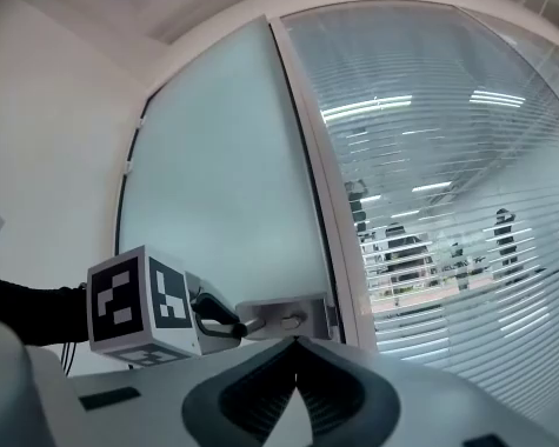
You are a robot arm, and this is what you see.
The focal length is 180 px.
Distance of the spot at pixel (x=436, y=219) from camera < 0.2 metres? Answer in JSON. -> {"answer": false}
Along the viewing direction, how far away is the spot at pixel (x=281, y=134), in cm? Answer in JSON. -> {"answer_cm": 47.2}
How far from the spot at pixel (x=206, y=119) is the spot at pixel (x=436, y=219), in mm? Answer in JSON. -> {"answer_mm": 782}
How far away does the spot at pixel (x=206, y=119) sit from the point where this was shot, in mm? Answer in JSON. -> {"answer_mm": 624}
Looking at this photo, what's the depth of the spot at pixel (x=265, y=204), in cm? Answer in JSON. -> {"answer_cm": 43.8}
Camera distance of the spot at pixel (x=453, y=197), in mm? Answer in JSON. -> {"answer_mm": 273}
